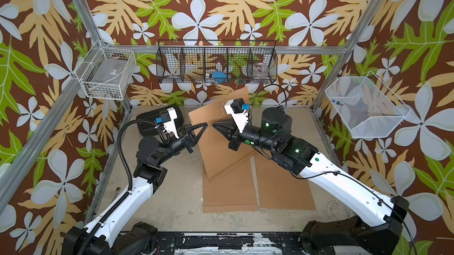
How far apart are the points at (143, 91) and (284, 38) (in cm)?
82.6
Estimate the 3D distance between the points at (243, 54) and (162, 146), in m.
0.640
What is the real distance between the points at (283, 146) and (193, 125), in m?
0.283
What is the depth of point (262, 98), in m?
1.221
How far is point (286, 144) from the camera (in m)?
0.526
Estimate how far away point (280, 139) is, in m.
0.488
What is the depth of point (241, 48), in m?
0.933
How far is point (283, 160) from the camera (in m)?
0.480
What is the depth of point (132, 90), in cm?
116.2
